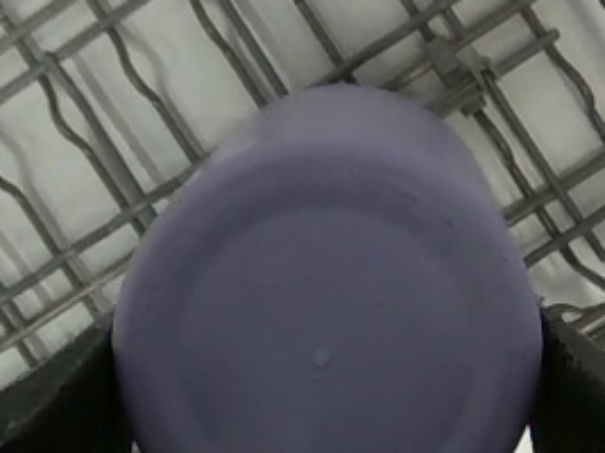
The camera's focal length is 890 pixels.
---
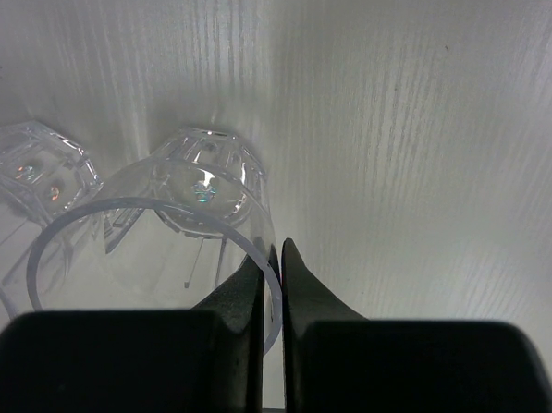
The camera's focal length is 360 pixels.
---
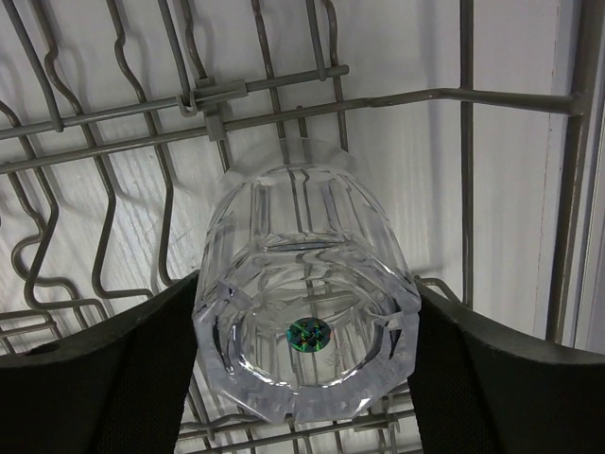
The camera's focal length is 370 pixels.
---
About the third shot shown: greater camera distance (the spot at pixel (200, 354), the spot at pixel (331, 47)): spot at pixel (331, 47)
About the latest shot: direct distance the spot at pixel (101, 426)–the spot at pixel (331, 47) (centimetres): 16
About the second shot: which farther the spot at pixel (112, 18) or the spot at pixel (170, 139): spot at pixel (170, 139)
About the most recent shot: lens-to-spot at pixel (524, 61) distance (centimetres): 17
